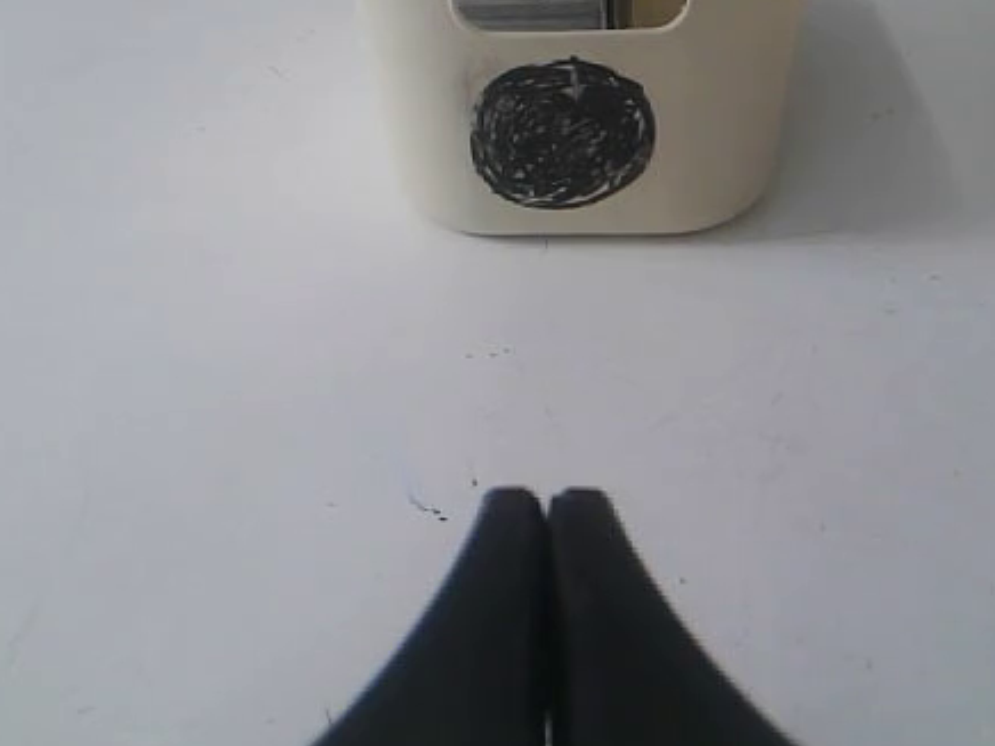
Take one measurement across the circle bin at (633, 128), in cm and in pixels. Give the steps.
True span ≈ 15.6 cm
Edges: (357, 4), (802, 4)
Span in pixels = 802 - 357 = 445 px
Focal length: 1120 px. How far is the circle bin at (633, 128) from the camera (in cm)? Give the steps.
Depth = focal length × true span / span in pixels = 1120 × 15.6 / 445 = 39.3 cm
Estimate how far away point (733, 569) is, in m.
0.308
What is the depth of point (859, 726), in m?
0.268
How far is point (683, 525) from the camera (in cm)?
32.1
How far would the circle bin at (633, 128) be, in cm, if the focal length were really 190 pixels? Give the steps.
Depth = focal length × true span / span in pixels = 190 × 15.6 / 445 = 6.7 cm
